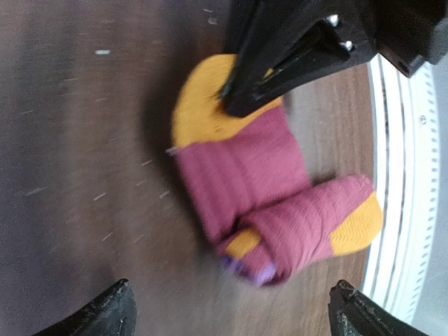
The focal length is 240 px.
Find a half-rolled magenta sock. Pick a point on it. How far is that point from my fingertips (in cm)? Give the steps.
Where the fingertips would meet: pixel (232, 297), depth ≈ 9.3 cm
Half-rolled magenta sock: pixel (271, 224), depth ≈ 11.5 cm
Forward = object depth - fingertip depth = 11.5 - 9.3 = 2.2 cm
Right of the fingertips ≈ 1.9 cm
Down from the fingertips ≈ -2.8 cm
Straight-line distance = √(forward² + right² + down²) = √(2.2² + 1.9² + (-2.8)²) = 4.0 cm
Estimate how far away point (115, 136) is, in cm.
11.7
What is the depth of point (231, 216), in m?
0.12
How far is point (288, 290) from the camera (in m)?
0.15
